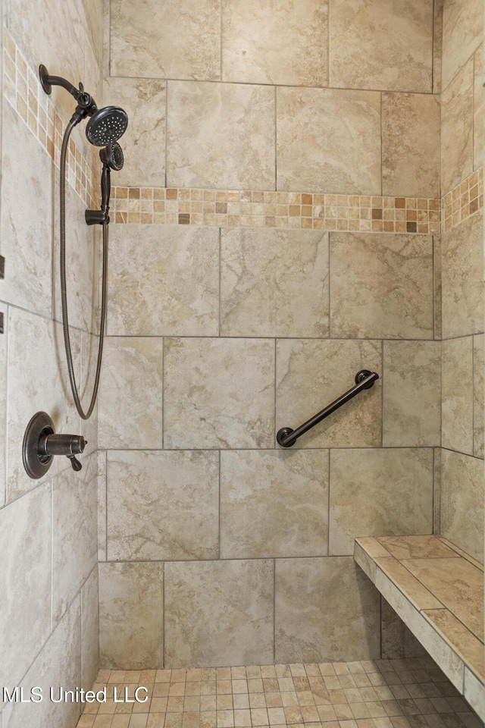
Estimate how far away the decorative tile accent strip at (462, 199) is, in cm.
168.0
